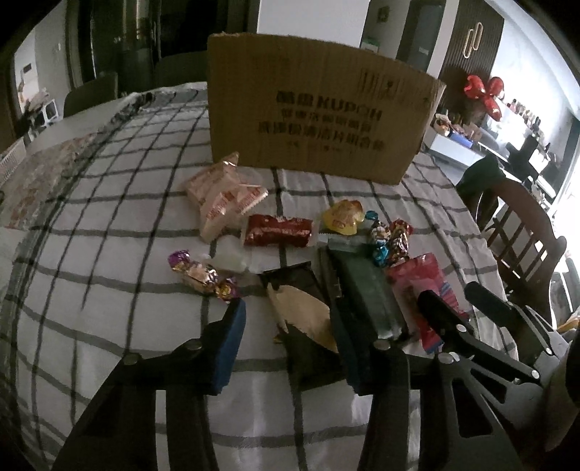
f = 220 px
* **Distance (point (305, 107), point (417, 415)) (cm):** 27.4
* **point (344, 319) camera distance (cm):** 9.6
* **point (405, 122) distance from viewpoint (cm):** 17.7
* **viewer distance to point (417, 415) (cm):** 10.7
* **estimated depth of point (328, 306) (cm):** 13.9
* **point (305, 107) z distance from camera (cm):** 17.7
